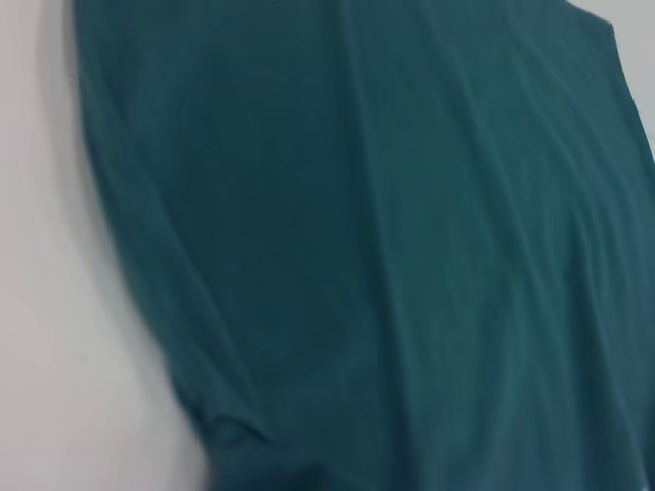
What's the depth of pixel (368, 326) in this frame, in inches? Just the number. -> 12.2
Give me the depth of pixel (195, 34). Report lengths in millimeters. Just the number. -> 323
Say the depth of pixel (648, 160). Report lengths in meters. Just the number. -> 0.564
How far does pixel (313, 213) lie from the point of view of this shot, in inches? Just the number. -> 12.6
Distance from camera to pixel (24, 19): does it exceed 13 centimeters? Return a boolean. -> true
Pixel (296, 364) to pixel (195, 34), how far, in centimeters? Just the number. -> 17.7
